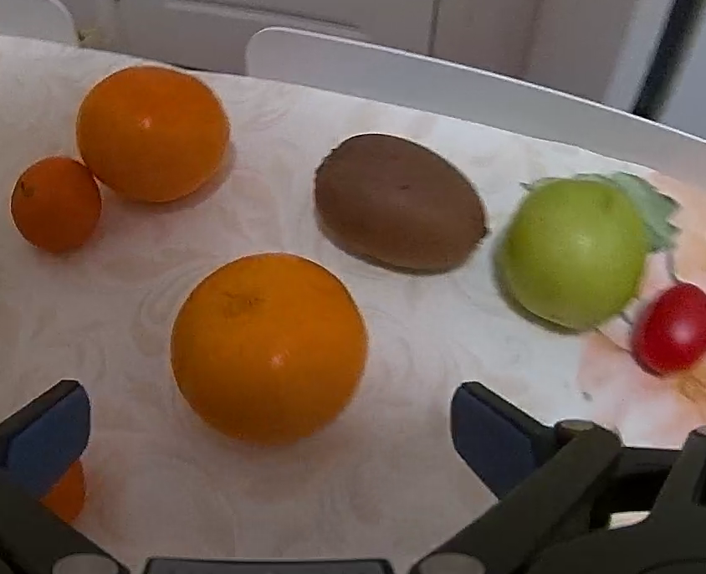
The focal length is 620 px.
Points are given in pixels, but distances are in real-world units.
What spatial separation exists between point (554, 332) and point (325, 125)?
13.3 cm

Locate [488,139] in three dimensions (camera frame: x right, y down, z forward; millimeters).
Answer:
(60, -63, 264)

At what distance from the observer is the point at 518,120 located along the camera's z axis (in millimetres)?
258

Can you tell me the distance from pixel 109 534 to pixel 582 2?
1.708ft

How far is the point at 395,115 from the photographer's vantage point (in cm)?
27.1

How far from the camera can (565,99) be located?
0.242 meters

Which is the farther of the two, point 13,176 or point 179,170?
point 13,176

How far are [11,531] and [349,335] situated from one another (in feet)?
0.402

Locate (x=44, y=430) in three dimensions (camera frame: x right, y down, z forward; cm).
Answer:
(-5.7, 2.8, 10.4)

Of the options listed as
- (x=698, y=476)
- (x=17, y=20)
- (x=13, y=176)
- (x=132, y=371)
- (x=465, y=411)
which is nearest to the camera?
(x=698, y=476)

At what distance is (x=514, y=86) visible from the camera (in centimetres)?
24.5

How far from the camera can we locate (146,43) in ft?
4.647

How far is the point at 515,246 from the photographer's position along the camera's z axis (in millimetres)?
210

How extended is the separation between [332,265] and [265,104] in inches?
3.66

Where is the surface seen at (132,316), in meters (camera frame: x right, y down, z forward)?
(-0.079, 0.011, 0.216)

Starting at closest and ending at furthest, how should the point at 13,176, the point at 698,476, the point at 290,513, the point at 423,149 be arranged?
the point at 698,476 < the point at 290,513 < the point at 423,149 < the point at 13,176

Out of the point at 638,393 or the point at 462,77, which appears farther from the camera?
the point at 462,77

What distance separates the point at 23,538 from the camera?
0.059 meters

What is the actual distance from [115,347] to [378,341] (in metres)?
0.093

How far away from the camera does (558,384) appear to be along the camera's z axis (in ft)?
0.693

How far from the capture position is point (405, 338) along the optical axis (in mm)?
219

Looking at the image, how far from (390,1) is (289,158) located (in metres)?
1.033

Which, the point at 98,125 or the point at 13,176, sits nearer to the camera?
the point at 98,125
